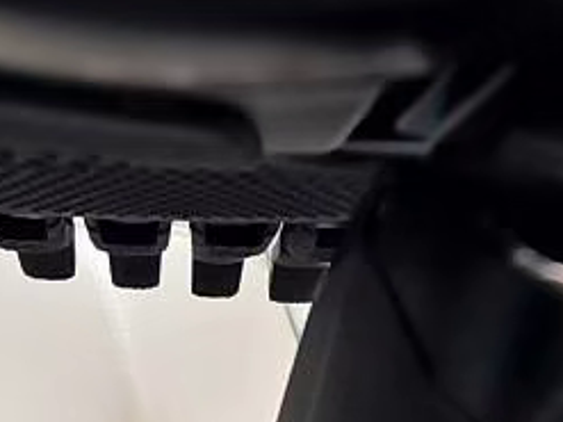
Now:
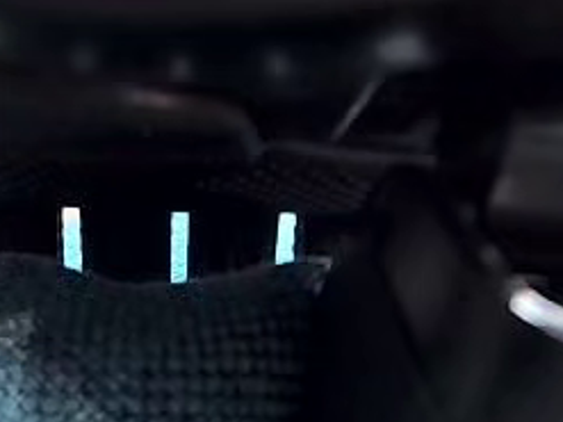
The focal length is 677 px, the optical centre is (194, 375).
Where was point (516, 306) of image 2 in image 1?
moved
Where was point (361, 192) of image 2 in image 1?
on the gripper
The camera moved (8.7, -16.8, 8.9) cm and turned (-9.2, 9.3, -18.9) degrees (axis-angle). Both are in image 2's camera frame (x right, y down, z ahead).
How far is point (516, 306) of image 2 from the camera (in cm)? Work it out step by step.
Match in image 1: it moved, so can't triangulate
Estimated depth ~ 4.6 cm
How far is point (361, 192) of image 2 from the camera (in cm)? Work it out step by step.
Match in image 1: it moves with the camera, so can't triangulate
Estimated depth ~ 6.8 cm
